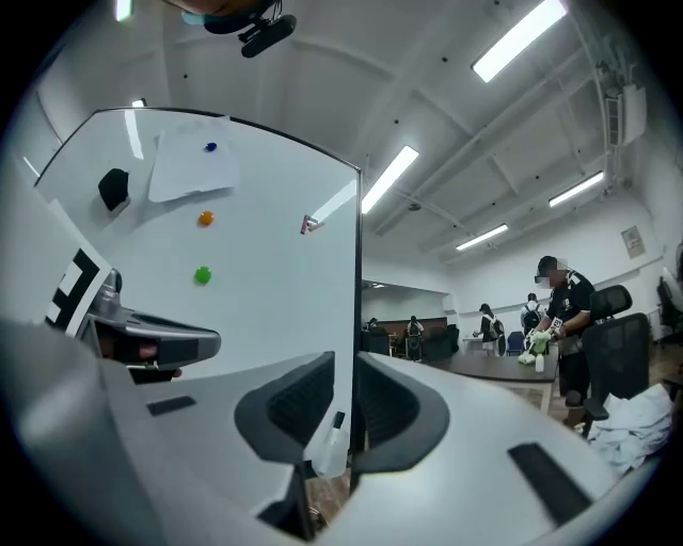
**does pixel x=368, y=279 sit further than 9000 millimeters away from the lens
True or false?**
False.

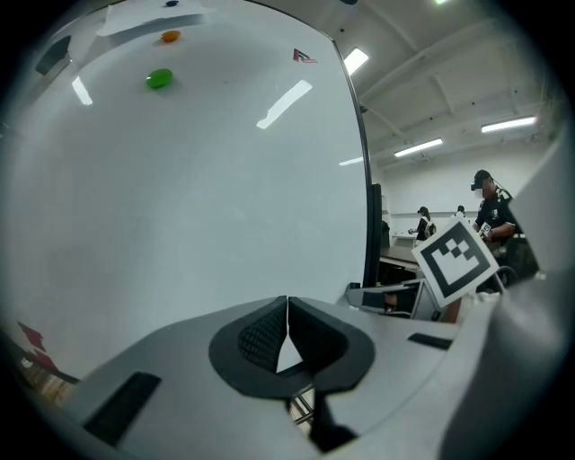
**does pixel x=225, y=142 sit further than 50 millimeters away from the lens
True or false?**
True.

